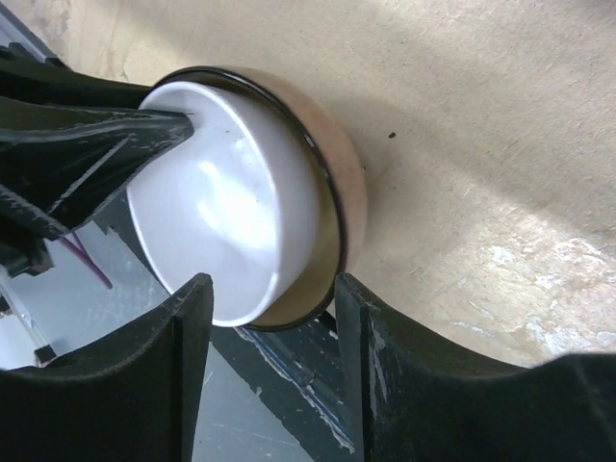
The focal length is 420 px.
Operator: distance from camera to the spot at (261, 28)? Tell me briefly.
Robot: Measured from the camera, the spot at (261, 28) is 24.6 centimetres away.
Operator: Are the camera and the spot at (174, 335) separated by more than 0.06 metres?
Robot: Yes.
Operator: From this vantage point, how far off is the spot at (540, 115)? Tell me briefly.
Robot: The spot at (540, 115) lies at roughly 17.6 centimetres from the camera.
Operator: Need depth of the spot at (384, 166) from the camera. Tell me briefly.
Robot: The camera sees the spot at (384, 166) at a depth of 22.5 centimetres.
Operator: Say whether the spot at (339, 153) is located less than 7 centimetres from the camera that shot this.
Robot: No.
